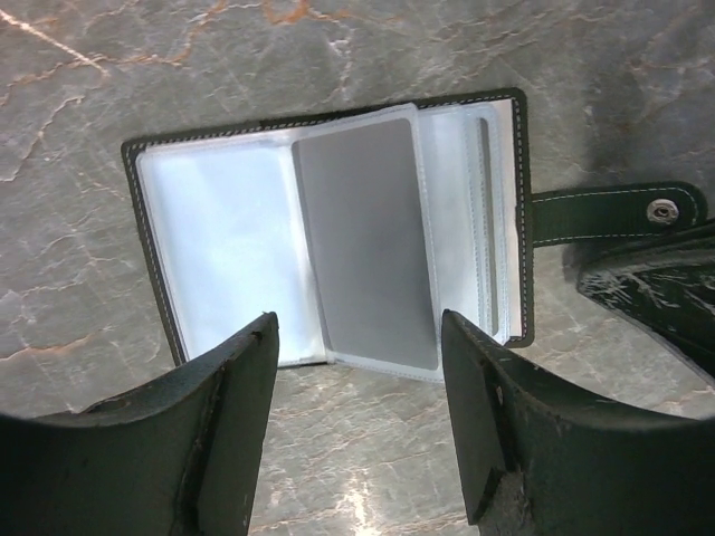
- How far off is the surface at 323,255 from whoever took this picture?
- 179mm
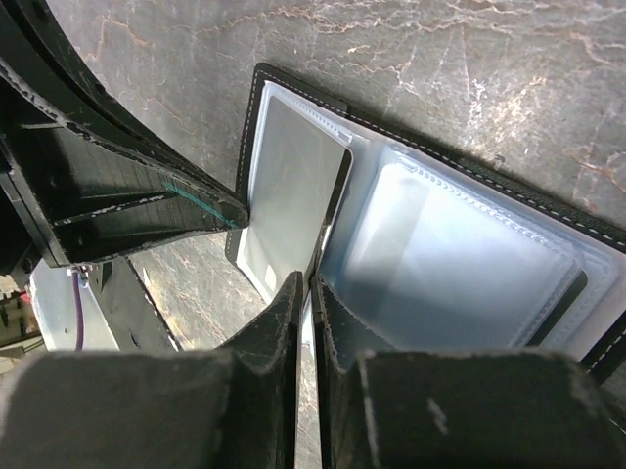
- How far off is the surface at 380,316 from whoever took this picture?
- 134mm
